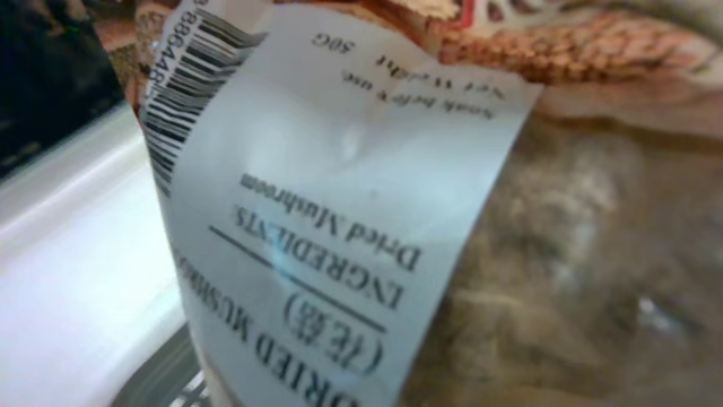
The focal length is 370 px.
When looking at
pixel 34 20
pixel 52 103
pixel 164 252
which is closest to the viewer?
pixel 34 20

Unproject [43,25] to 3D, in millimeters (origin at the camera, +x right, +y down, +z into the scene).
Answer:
(-256, -144, 292)

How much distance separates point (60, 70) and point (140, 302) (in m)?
0.236

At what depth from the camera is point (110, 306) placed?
14.51 inches

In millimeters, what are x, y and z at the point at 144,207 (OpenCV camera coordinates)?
(-210, 3, 352)

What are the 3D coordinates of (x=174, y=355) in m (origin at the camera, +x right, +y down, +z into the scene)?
(-0.153, 0.124, 0.298)

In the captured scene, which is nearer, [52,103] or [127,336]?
[52,103]

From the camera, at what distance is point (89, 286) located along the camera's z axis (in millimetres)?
345

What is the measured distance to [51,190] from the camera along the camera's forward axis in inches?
11.88

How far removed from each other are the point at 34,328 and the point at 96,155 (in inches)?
6.45

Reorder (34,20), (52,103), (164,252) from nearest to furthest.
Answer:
(34,20) < (52,103) < (164,252)

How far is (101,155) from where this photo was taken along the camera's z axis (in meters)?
0.322

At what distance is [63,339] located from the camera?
0.347 metres

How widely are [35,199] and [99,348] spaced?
0.581 feet

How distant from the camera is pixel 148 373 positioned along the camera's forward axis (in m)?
0.291

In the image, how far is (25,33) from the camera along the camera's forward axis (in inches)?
11.30

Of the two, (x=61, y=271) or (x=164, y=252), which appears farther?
(x=164, y=252)

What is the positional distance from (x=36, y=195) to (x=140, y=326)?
18.1 cm

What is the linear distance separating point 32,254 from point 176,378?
0.156 metres

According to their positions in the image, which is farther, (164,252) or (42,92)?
(164,252)

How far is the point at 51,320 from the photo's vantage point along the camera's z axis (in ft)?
1.087

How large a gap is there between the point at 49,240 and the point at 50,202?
0.032 metres

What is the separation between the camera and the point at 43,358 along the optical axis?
0.341 meters
